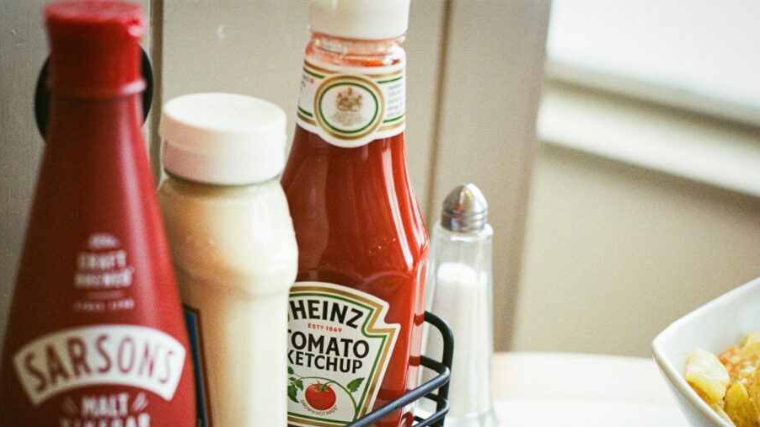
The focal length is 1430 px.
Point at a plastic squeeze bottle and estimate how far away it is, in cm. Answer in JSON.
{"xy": [230, 283], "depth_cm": 49.9}
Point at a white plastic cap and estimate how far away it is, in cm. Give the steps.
Position in the image: (222, 138)
Edges: (158, 133), (286, 143)
Span in pixels = √((286 - 158)² + (143 - 133)²) = 128 px
Physical span ≈ 4.4 cm
Depth = focal length · physical span / span in pixels = 1430 · 4.4 / 128 = 49.2 cm
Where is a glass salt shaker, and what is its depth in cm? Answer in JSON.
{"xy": [465, 310], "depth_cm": 66.8}
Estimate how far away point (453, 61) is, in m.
0.85
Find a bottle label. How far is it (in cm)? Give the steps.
Position in the image: (100, 360)
Edges: (13, 365), (184, 357)
Span in pixels = √((184 - 13)² + (365 - 357)²) = 171 px
Physical span ≈ 5.5 cm
Depth = focal length · physical span / span in pixels = 1430 · 5.5 / 171 = 46.0 cm
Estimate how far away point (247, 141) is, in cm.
48.8
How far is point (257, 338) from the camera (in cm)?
51.6
